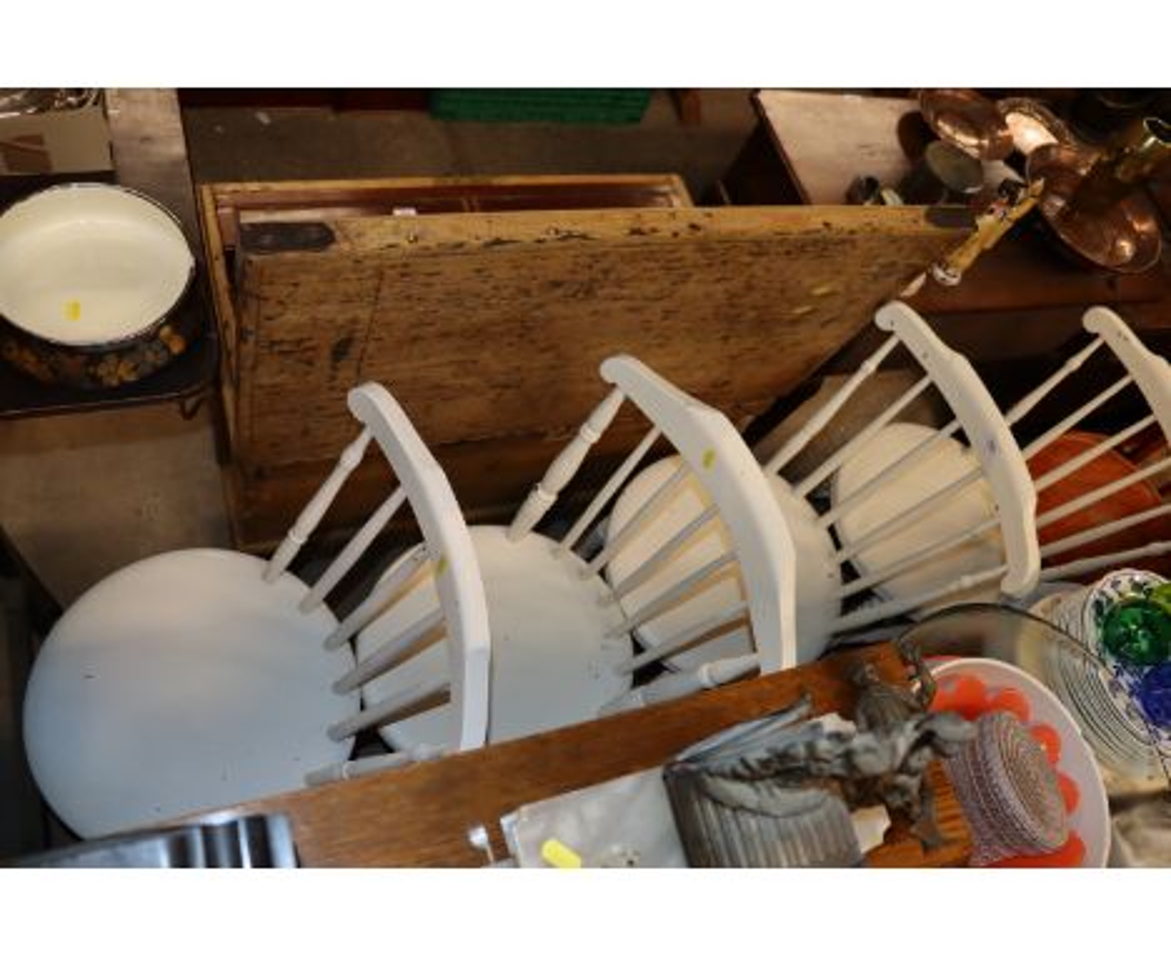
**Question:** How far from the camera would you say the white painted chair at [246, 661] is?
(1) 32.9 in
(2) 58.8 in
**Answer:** (2) 58.8 in

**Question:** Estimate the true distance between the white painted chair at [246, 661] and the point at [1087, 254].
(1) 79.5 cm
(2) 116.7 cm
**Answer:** (2) 116.7 cm

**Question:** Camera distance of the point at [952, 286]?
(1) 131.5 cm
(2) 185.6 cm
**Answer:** (2) 185.6 cm

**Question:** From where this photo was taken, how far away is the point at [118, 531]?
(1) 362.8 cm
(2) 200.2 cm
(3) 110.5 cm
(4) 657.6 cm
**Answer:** (2) 200.2 cm

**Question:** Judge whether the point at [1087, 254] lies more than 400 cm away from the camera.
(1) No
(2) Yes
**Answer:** (1) No

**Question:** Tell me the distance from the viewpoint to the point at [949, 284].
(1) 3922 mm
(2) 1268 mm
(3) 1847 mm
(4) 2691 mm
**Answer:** (3) 1847 mm

